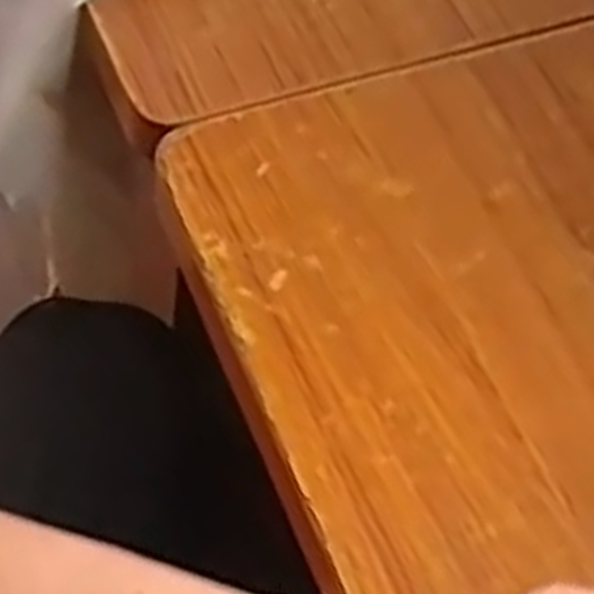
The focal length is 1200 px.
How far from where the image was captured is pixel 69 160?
3.507ft

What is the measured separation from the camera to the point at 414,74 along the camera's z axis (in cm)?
53.1

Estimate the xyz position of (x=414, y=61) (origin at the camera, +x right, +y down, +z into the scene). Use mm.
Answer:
(52, -104, 534)

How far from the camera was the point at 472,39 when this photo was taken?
1.785ft

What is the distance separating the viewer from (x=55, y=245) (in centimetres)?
111.5

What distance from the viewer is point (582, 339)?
0.479m

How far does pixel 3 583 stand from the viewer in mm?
313

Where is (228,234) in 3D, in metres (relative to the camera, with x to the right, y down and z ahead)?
(-0.028, -0.025, 0.480)

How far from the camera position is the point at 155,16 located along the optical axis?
527mm

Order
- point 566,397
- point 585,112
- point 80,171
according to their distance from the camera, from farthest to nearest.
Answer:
point 80,171 > point 585,112 > point 566,397

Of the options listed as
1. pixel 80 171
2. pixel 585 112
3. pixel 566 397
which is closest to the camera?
pixel 566 397

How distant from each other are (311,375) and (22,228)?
0.712 meters

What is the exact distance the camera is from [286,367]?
0.452 m

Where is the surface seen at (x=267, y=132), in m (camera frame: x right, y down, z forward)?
(-0.013, -0.070, 0.508)

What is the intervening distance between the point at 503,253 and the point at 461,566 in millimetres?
134

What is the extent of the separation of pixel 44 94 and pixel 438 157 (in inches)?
7.61

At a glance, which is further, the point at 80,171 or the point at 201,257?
the point at 80,171

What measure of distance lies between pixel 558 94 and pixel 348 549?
23.2 cm

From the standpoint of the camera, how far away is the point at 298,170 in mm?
500

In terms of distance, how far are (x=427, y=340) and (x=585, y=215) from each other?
3.71 inches

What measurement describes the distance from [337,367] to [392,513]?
59mm

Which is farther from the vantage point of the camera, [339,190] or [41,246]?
[41,246]
